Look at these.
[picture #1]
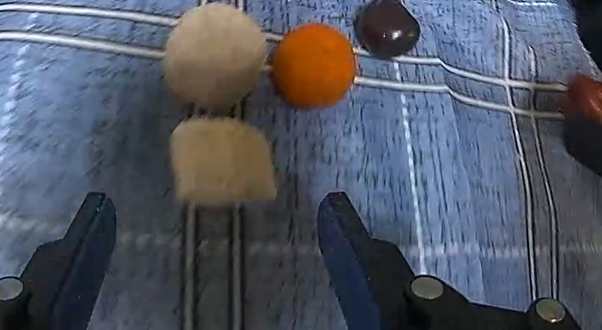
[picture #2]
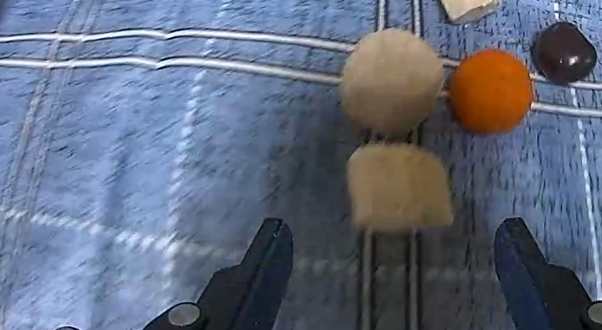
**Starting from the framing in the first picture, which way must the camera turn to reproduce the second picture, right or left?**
left

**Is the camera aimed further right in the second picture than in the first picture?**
no

